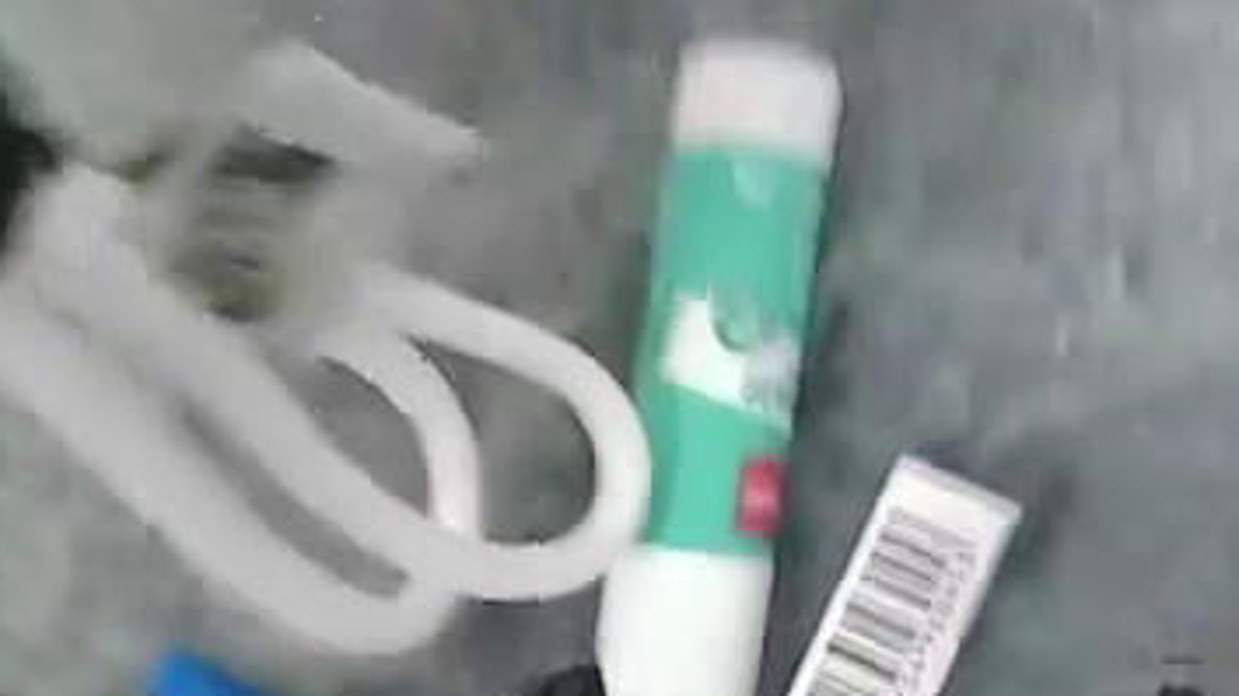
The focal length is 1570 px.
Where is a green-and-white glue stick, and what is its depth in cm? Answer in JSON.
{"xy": [757, 103], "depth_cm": 18.8}
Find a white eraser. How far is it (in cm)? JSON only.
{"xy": [904, 606], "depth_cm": 17.9}
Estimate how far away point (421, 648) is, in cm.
19.8
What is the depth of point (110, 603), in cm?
20.4
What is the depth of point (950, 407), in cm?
19.3
